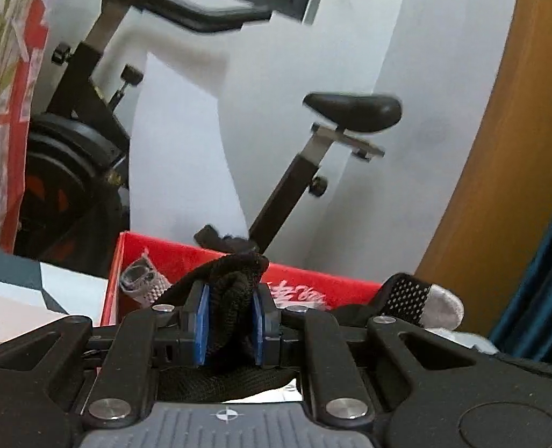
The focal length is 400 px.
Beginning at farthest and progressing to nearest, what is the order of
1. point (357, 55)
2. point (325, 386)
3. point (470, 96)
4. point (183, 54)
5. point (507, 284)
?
point (357, 55), point (183, 54), point (507, 284), point (470, 96), point (325, 386)

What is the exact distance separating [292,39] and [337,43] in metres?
0.15

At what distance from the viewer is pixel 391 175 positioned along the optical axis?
108.3 cm

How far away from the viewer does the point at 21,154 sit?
687 mm

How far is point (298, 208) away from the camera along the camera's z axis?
1.37 meters

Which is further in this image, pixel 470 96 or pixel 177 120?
pixel 177 120

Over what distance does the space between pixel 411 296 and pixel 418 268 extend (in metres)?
0.71

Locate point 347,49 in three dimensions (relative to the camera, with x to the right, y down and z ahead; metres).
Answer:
(0.238, -0.547, 1.176)

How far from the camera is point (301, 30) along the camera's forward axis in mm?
1124

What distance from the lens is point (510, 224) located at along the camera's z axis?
814 millimetres

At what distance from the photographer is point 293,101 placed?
47.46 inches

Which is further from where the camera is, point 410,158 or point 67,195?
point 410,158

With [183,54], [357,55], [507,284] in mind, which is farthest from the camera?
[357,55]

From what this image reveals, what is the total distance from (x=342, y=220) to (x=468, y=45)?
2.203ft

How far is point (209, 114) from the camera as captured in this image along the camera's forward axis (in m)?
1.08

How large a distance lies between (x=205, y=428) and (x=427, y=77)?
3.610ft

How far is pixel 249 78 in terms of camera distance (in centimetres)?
114.5

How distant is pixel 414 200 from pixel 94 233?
2.587ft

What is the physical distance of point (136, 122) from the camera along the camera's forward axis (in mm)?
821

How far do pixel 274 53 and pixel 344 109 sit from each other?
1.188 ft

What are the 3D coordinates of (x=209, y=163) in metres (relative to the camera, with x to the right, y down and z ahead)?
(-0.170, -0.155, 1.019)

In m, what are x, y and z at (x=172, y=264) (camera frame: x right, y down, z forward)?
(-0.101, 0.040, 0.384)
